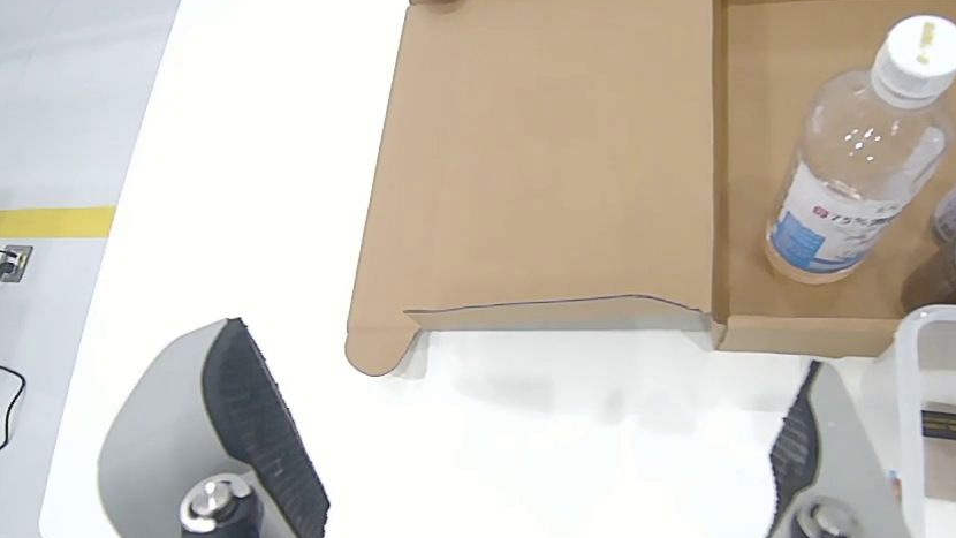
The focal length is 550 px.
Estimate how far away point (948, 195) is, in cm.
34.3
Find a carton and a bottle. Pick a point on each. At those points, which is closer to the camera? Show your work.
Carton: pixel (596, 121), depth ≈ 38.1 cm
Bottle: pixel (878, 129), depth ≈ 23.2 cm
Compare the depths: 23.2 < 38.1
Answer: bottle
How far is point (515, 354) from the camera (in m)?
0.402
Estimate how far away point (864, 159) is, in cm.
24.3
